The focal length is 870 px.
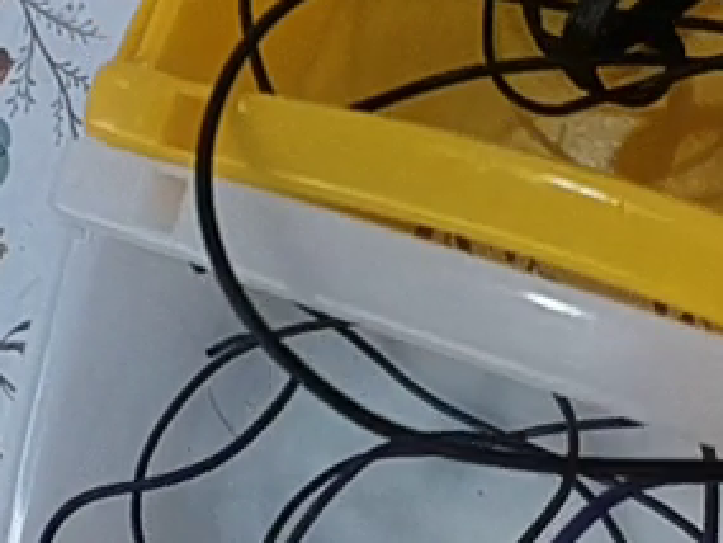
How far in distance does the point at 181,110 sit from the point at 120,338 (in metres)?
0.082

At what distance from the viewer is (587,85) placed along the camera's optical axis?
15.3cm

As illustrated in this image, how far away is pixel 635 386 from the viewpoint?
78mm

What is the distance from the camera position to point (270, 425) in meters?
0.177

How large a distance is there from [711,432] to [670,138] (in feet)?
0.293

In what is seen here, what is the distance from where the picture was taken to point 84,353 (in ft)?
0.543

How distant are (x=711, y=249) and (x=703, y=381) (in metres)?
0.012

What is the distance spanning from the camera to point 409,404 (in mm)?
164

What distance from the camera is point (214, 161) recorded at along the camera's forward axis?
94mm

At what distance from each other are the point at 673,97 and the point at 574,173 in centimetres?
8.2

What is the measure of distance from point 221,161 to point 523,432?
0.084 meters

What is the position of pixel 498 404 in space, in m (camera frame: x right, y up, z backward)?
(0.025, -0.024, -0.157)

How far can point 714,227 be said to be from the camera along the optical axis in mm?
77

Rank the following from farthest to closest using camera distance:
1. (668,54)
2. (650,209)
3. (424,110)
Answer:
(424,110) > (668,54) > (650,209)

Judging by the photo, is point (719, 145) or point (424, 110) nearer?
point (719, 145)

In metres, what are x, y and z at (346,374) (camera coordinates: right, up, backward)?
(-0.003, -0.020, -0.171)

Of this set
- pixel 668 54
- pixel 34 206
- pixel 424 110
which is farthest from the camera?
pixel 34 206

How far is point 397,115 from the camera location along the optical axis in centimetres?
17.2

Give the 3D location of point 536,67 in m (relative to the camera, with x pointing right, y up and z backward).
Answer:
(0.033, 0.039, -0.160)

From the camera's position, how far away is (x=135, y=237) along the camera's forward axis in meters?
0.103

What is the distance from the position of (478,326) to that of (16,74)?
18.0 centimetres

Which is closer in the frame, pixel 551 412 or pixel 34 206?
pixel 551 412

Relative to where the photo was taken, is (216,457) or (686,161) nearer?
(686,161)
